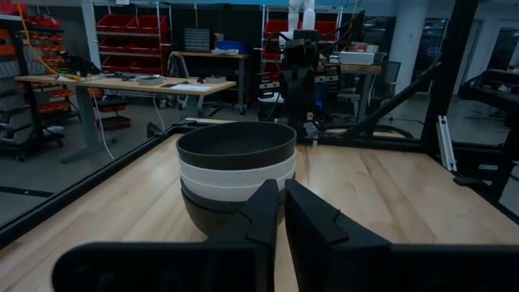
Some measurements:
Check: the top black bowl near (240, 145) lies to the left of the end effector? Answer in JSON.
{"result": true}

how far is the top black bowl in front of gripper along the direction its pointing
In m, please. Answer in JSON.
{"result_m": 0.278}

